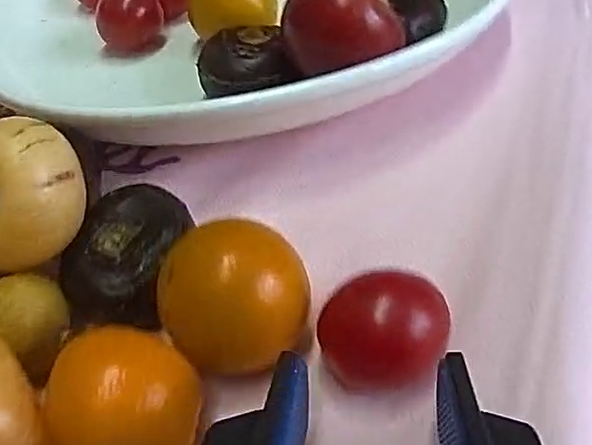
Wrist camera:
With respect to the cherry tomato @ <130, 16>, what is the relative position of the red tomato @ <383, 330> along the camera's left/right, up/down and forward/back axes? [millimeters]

Right: 106 millimetres; down: 111 millimetres; back: 101 millimetres.

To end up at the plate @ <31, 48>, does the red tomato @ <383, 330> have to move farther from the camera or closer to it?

Farther.

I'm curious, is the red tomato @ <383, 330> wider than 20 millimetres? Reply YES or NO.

YES.

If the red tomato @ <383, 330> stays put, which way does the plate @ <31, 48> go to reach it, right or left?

Right.

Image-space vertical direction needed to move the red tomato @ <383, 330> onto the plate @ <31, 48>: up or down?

Up.

